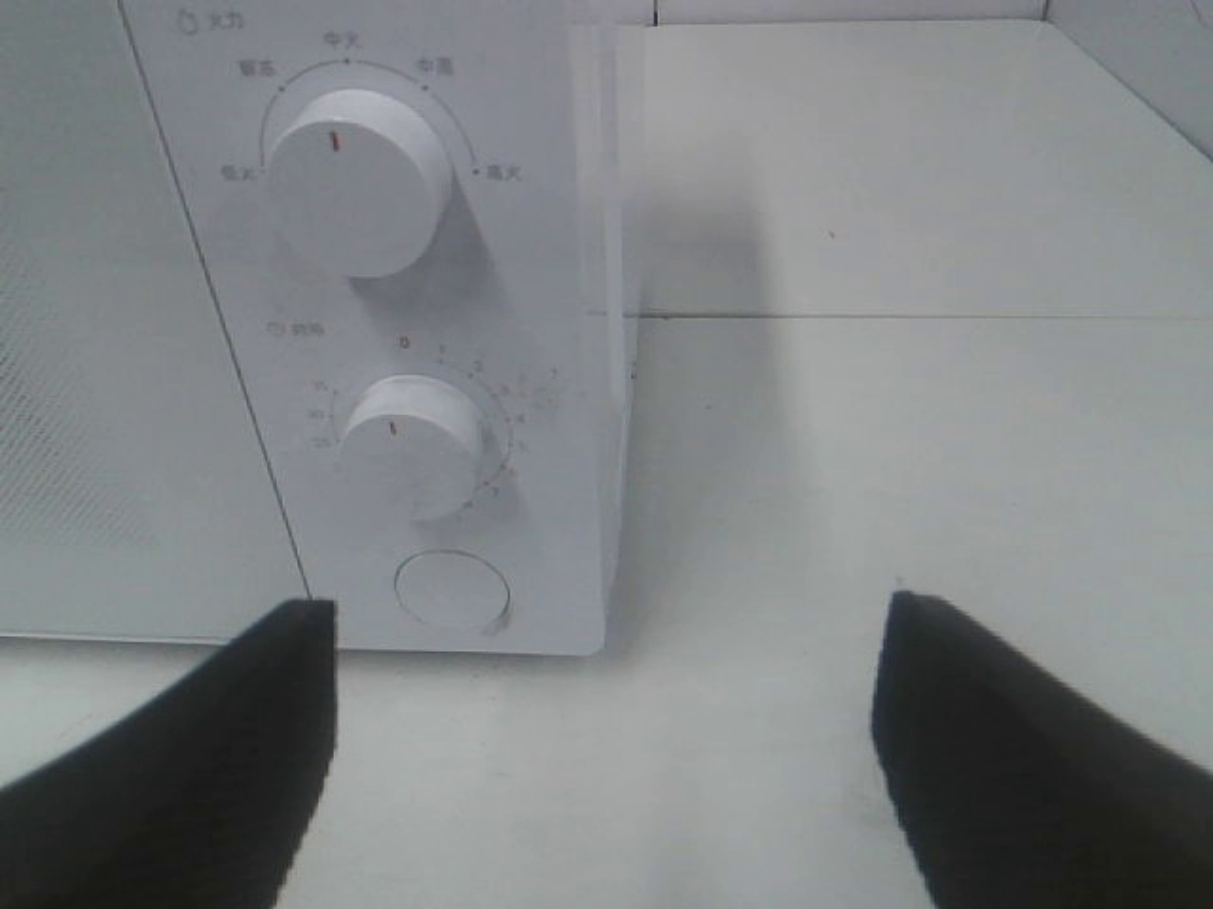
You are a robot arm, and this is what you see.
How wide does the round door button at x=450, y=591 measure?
36 mm
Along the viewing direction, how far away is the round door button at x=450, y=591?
292 mm
